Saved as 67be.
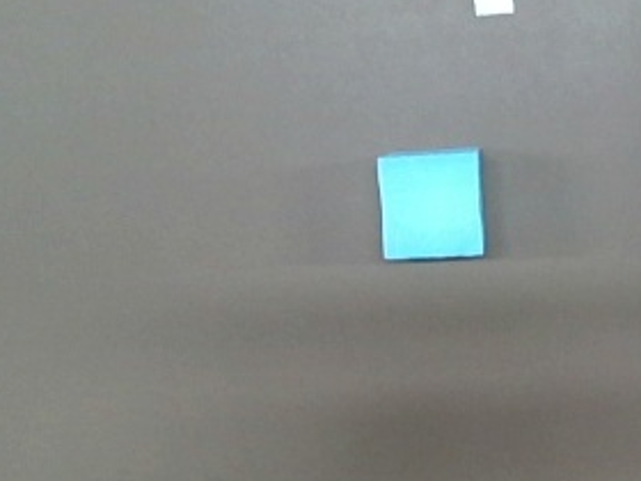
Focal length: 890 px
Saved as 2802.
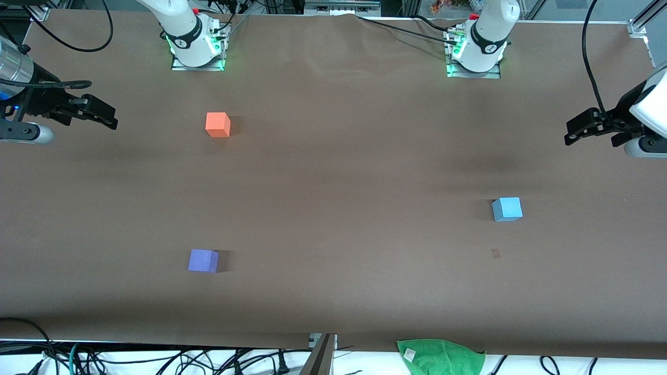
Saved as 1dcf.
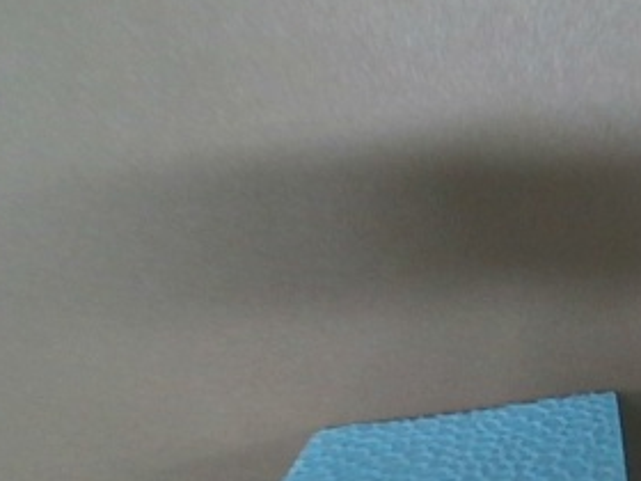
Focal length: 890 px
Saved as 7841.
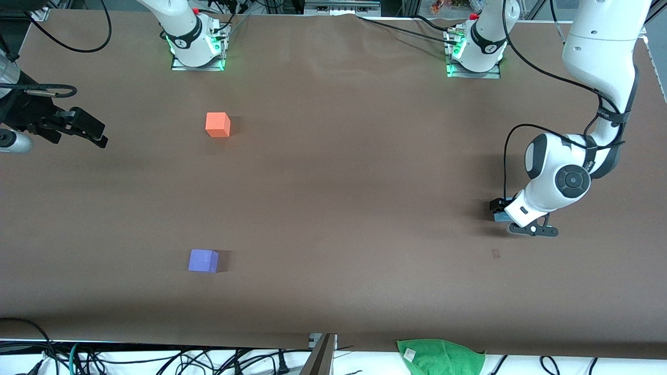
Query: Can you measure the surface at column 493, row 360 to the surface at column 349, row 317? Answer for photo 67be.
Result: 10.0 cm.
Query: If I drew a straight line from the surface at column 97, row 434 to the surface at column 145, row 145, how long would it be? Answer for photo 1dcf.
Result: 5.8 cm.
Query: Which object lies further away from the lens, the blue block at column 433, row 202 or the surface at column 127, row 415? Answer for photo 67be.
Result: The surface at column 127, row 415.
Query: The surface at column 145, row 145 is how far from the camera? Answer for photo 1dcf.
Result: 16.8 cm.
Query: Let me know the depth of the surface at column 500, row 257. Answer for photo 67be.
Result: 57.0 cm.
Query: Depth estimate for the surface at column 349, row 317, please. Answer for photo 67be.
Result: 59.6 cm.
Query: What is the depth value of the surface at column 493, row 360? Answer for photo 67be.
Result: 58.2 cm.
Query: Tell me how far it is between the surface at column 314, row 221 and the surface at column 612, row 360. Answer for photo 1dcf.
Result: 5.9 cm.
